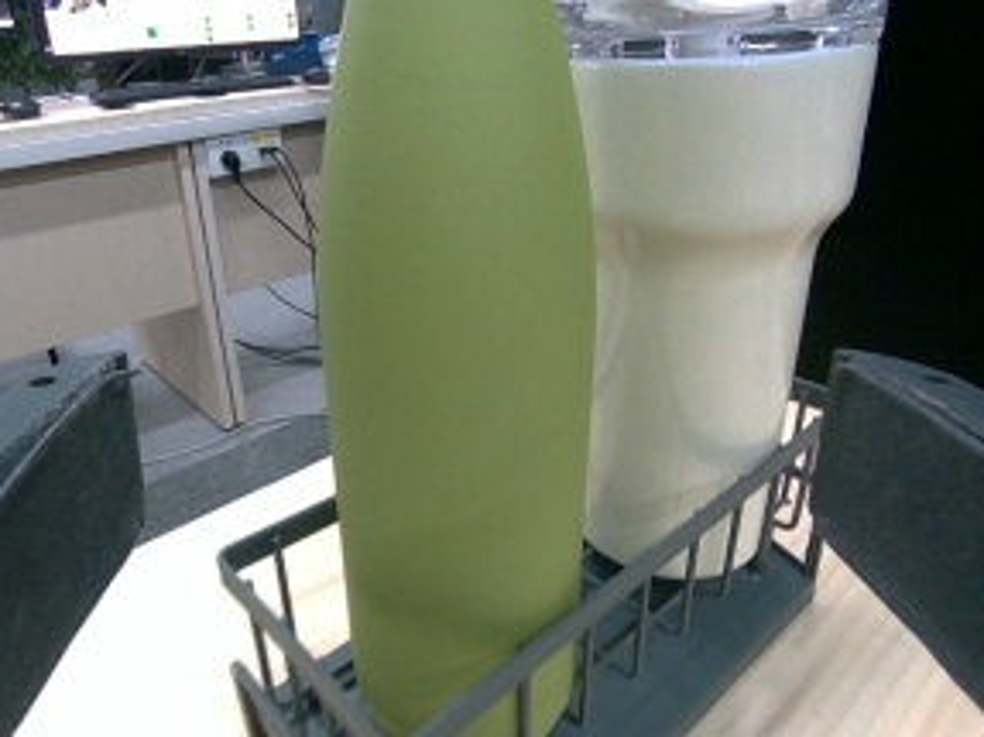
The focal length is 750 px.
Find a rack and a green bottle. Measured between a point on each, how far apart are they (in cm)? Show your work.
Rack: at (666, 639), depth ≈ 29.3 cm
Green bottle: at (457, 258), depth ≈ 14.9 cm
Offset in the image plane ≈ 16.4 cm
Depth offset = 29.3 − 14.9 = 14.4 cm
Straight-line distance = √(offset in the image plane² + depth offset²) = √(16.4² + 14.4²) = 21.8 cm
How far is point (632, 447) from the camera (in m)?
0.266
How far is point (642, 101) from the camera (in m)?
0.210
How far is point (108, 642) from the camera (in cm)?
33.5
